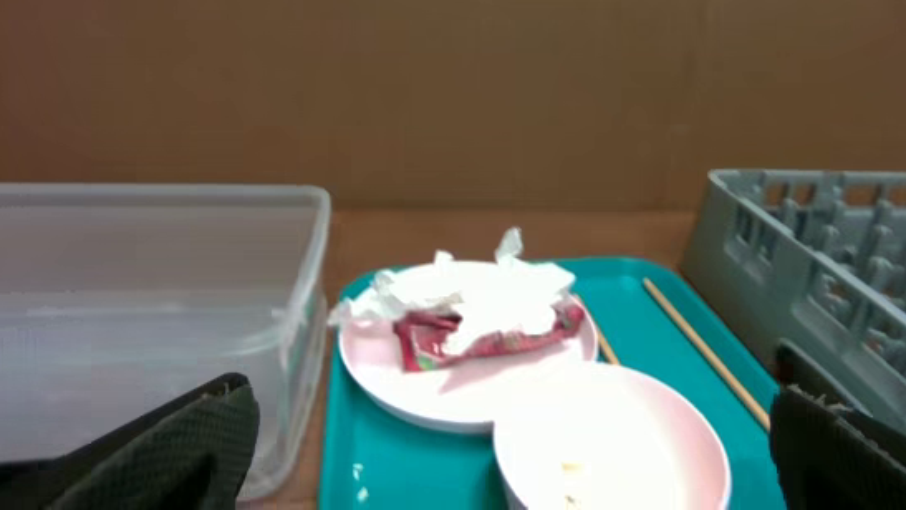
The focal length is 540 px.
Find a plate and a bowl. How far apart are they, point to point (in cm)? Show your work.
Plate: pixel (464, 391), depth ≈ 36.2 cm
Bowl: pixel (612, 442), depth ≈ 32.5 cm
Difference across the image ≈ 9.5 cm
Depth difference = 36.2 − 32.5 = 3.7 cm
Total distance = √(difference across the image² + depth difference²) = √(9.5² + 3.7²) = 10.2 cm
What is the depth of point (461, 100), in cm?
59.5
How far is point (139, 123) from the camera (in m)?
0.560
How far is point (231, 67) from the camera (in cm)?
54.7
